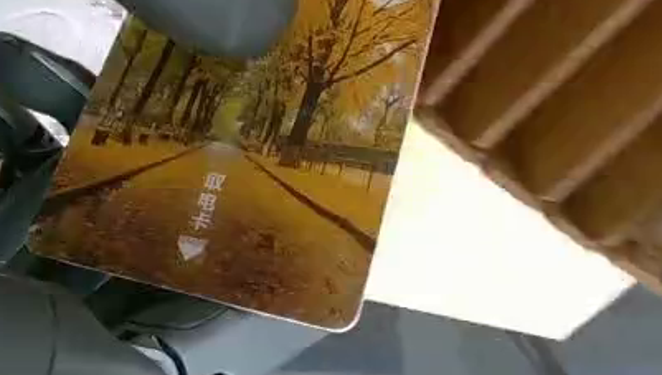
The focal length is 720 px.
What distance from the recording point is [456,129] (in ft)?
0.654

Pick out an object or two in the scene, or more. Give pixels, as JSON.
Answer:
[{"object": "hotel card", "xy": [256, 103]}]

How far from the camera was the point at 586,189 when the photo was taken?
0.728 feet

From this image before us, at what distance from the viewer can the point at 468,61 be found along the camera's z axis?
0.185 m

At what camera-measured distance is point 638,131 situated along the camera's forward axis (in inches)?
8.43

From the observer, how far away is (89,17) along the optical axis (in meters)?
0.208

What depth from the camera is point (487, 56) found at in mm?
201
